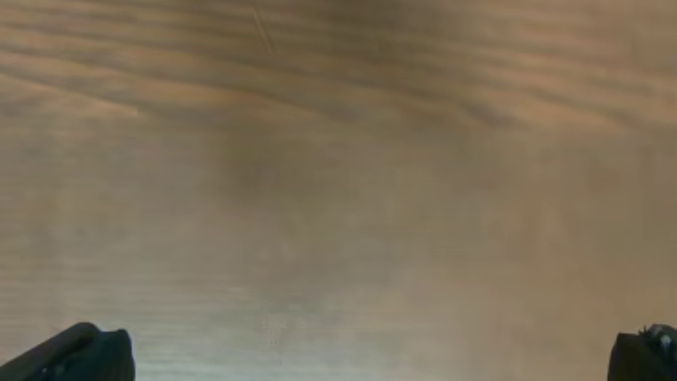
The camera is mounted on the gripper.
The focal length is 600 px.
Measured from the camera, the point at (648, 202) is 33.5 cm away.
Measured from the camera, the point at (427, 125) is 32.4 cm away.
Measured from the camera, the point at (300, 206) is 31.0 cm away.
